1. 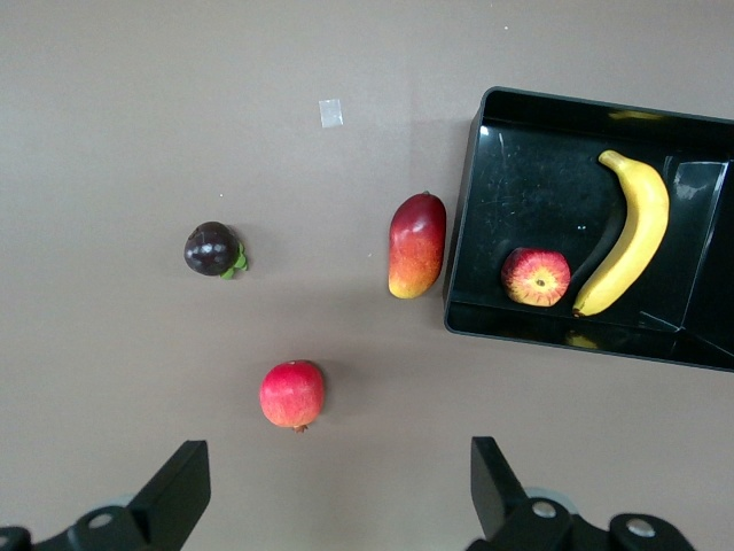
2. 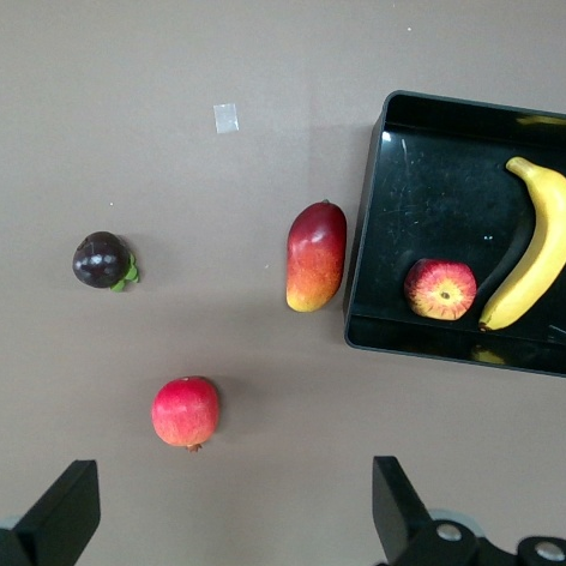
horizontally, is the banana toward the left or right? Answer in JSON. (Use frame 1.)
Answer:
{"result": "right"}
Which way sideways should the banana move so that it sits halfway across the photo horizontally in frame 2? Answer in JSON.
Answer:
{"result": "left"}
